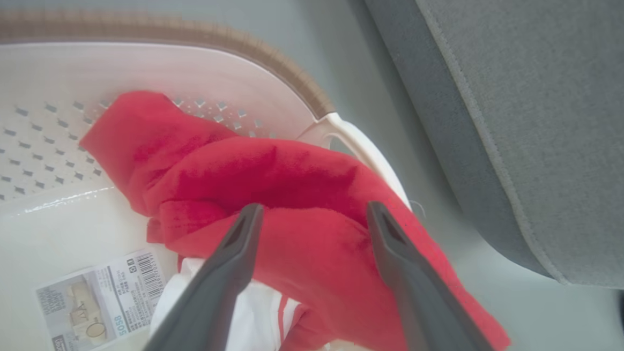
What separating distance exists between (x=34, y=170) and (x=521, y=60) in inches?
14.92

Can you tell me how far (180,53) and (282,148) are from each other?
0.068 metres

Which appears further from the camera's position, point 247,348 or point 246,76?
point 247,348

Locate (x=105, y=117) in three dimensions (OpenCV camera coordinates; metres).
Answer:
(-0.111, -0.031, 0.141)

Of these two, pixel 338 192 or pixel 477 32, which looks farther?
pixel 477 32

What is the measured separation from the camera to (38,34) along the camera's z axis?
0.331 feet

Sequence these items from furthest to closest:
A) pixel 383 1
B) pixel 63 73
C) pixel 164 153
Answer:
pixel 383 1 > pixel 164 153 > pixel 63 73

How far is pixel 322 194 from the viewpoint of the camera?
0.134 meters

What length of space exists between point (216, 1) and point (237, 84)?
0.244 meters

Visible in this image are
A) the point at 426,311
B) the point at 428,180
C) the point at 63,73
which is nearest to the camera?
the point at 426,311

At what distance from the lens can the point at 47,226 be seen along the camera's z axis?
192 millimetres

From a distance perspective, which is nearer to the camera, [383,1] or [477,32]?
[477,32]

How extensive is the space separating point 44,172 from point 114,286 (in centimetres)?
9.9

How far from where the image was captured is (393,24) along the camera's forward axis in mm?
318

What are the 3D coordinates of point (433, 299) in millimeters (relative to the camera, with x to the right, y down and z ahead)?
(30, 30, 60)

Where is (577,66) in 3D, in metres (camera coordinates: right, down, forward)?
(0.203, -0.084, 0.186)

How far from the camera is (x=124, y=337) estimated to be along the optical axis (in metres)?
0.194

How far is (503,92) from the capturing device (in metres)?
0.232

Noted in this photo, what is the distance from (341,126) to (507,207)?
225mm

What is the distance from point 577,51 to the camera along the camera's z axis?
18.4 centimetres

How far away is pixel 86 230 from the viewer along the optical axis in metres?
0.203

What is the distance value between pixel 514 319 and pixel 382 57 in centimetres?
47.6

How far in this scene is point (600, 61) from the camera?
0.574 feet
